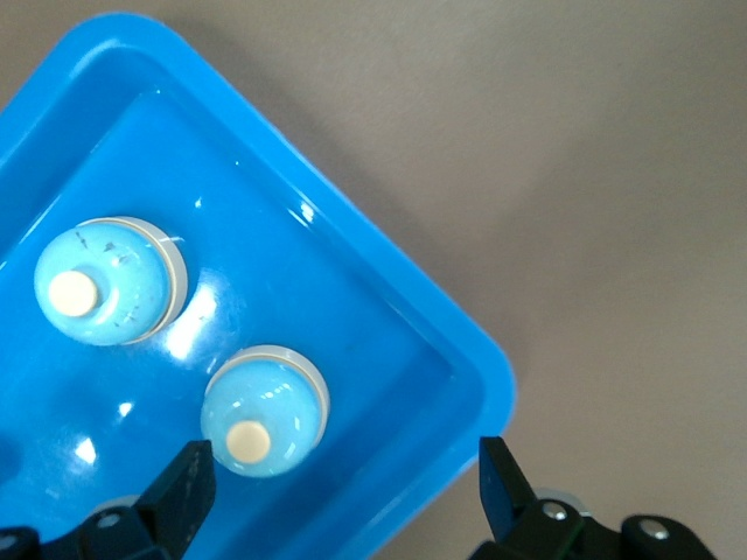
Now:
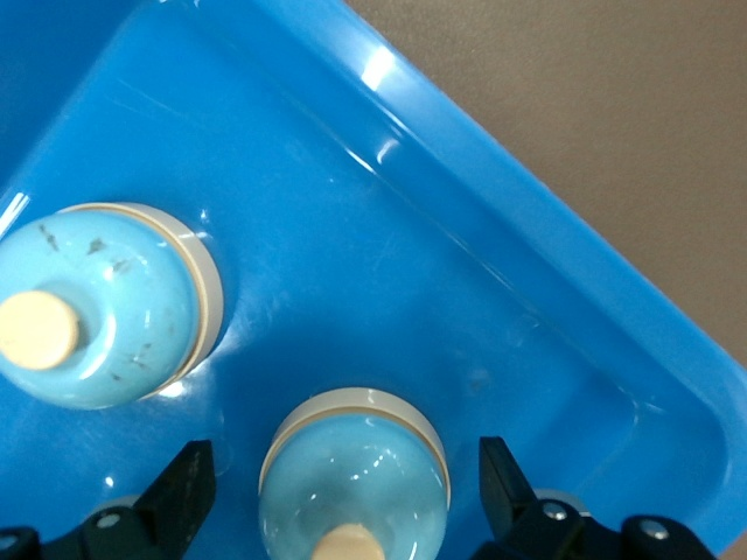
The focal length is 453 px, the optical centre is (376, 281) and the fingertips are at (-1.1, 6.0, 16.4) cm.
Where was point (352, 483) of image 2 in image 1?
[260, 400]
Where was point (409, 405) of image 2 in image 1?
[310, 362]
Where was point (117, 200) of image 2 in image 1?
[122, 215]
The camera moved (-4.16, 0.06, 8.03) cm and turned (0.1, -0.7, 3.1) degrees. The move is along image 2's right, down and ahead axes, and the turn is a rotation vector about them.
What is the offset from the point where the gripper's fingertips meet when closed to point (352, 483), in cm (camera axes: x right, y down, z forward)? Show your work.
Match in image 1: (260, 400)
Lens distortion: small
Corrected for the turn = (260, 400) rotated by (-0.1, 0.7, -3.1) degrees = (272, 406)
Shift in x = 272 - 352 = -80 px
Pixels from centre = 272 - 376 = -104 px
Depth = (focal length * move right - pixels from centre * move ahead) / shift = (453 * (-4.16) - (-104) * 8.03) / (-80) = (-1884.48 - (-835.12)) / (-80) = -1049.36 / (-80) = 13.1 cm
Right of the camera = (x - centre x) * depth / focal length = (352 - 376) * 13.1 / 453 = -0.7 cm
Down from the camera = (y - centre y) * depth / focal length = (483 - 281) * 13.1 / 453 = 5.8 cm
Offset = (right, down, depth) - fingertips = (-0.7, 5.8, 13.1) - (-1.1, 6.0, 16.4) = (0.4, -0.2, -3.3) cm
Between the fingers? maybe
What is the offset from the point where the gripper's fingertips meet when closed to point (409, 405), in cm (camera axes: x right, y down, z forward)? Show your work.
Match in image 1: (310, 362)
Lens distortion: small
Corrected for the turn = (310, 362) rotated by (-0.1, 0.7, -3.1) degrees = (320, 366)
Shift in x = 320 - 409 = -89 px
Pixels from centre = 320 - 376 = -56 px
Depth = (focal length * move right - pixels from centre * move ahead) / shift = (453 * (-4.16) - (-56) * 8.03) / (-89) = (-1884.48 - (-449.68)) / (-89) = -1434.8 / (-89) = 16.1 cm
Right of the camera = (x - centre x) * depth / focal length = (409 - 376) * 16.1 / 453 = 1.2 cm
Down from the camera = (y - centre y) * depth / focal length = (405 - 281) * 16.1 / 453 = 4.4 cm
Offset = (right, down, depth) - fingertips = (1.2, 4.4, 16.1) - (-1.1, 6.0, 16.4) = (2.3, -1.6, -0.3) cm
Between the fingers? maybe
